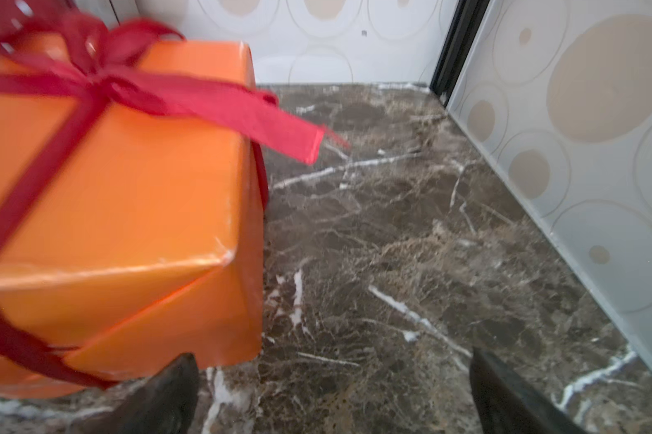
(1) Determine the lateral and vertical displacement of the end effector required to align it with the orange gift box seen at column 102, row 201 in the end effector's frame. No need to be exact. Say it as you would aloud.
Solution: Left eight centimetres; up four centimetres.
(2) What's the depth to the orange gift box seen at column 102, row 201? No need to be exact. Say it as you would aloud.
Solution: Ten centimetres.
